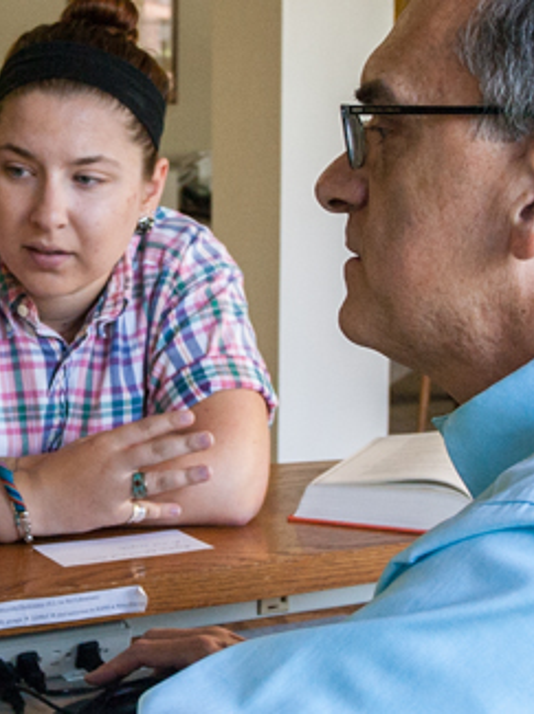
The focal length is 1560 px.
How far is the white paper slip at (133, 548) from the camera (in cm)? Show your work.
Edge pixels: (42, 556), (200, 539)
Real size ~ 15.2 cm
Size in the image = sqrt((200 - 42)**2 + (556 - 539)**2) = 159 px
Distance from the camera = focal length * real size / size in the image = 1560 * 15.2 / 159 = 149.1 cm
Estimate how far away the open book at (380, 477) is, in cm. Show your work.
Edge pixels: (291, 520), (445, 444)
Real size ~ 17.8 cm
Size in the image = sqrt((445 - 291)**2 + (520 - 444)**2) = 172 px
Distance from the camera = focal length * real size / size in the image = 1560 * 17.8 / 172 = 161.4 cm
